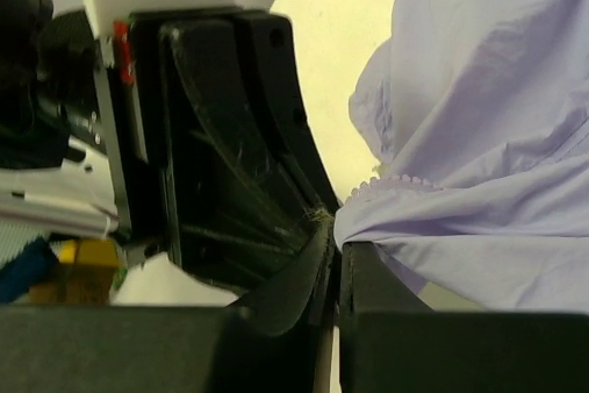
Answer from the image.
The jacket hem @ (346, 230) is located 20 mm from the end effector's fingertips.
